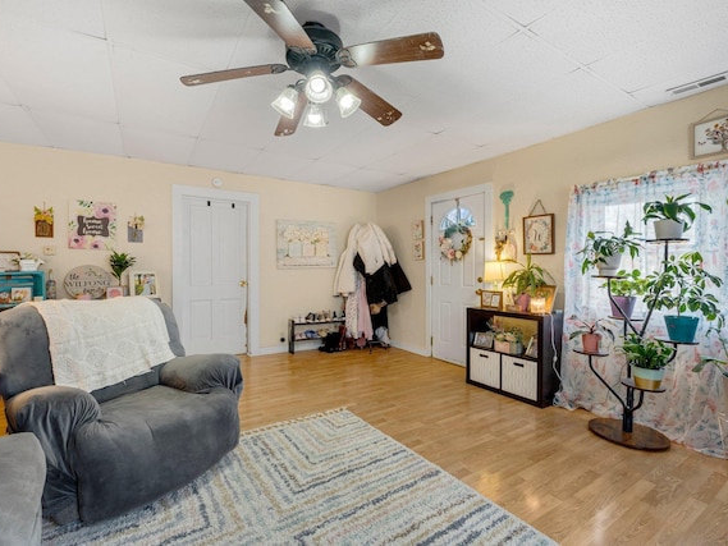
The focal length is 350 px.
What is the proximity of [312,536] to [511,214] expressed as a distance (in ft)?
10.4

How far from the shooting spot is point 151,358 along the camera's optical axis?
207 cm

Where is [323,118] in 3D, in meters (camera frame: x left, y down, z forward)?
(0.24, -0.89, 2.02)

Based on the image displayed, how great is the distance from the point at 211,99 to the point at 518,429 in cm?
317

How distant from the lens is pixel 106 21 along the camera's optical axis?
1.59 m

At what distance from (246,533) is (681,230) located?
114 inches

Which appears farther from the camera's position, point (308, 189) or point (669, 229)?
point (308, 189)

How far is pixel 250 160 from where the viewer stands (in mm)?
3771

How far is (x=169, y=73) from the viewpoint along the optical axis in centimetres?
205

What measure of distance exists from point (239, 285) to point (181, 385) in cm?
251

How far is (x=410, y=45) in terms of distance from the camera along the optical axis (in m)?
1.41

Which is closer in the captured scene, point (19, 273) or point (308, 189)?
point (19, 273)

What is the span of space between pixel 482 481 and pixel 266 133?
297 centimetres

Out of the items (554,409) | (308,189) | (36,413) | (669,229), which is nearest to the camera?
(36,413)

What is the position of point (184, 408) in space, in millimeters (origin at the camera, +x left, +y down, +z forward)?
(919, 693, 1753)

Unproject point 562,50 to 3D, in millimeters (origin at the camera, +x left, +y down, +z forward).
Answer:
(-1045, -1179, 1904)

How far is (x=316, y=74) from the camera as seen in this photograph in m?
1.67

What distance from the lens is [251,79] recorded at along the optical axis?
7.02 feet

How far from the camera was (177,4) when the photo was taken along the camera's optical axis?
1.50m

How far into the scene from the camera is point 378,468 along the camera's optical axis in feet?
6.55

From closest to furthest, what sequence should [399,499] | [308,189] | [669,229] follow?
1. [399,499]
2. [669,229]
3. [308,189]

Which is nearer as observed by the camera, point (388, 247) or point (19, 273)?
point (19, 273)

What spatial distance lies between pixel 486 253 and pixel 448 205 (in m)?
0.82
